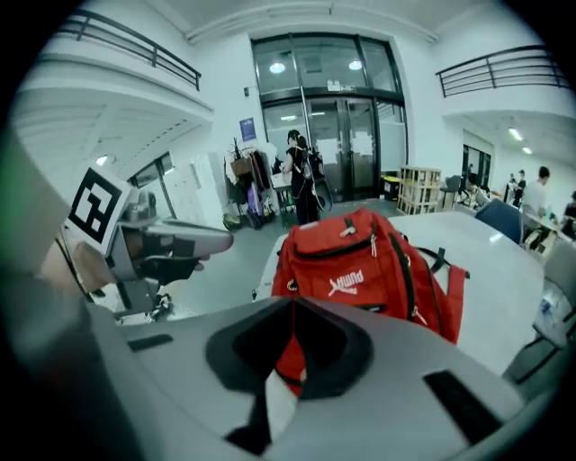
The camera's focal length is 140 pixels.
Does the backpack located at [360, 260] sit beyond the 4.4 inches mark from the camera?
yes
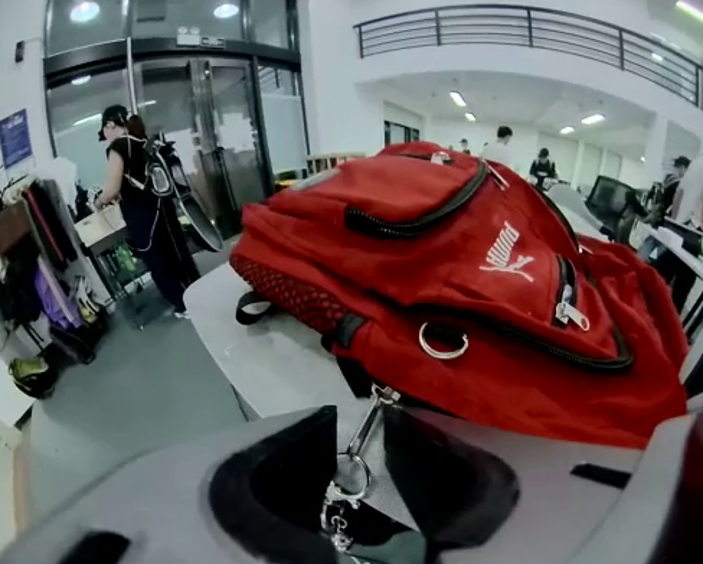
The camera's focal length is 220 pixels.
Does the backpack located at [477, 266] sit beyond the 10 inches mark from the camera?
no
